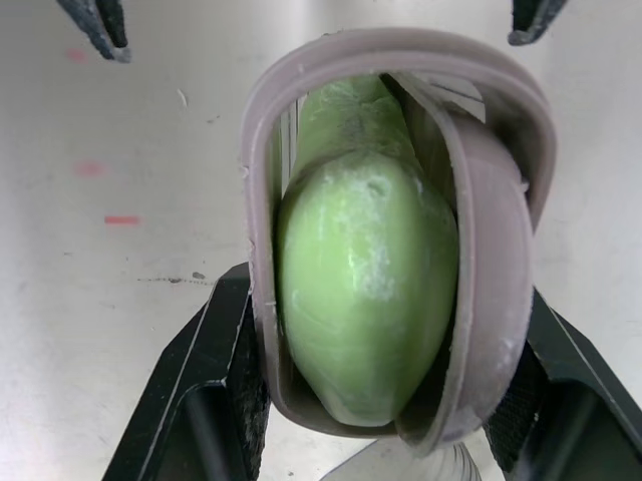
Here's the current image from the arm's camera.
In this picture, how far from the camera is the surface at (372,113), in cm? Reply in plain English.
In camera coordinates, the surface at (372,113) has a depth of 8.0 cm.
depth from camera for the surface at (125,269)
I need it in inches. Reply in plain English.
Relative to the camera, the surface at (125,269) sits at a depth of 5.1 in.
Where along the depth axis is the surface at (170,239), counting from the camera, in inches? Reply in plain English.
In this image, the depth of the surface at (170,239) is roughly 5.1 in.
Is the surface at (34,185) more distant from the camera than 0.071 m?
yes
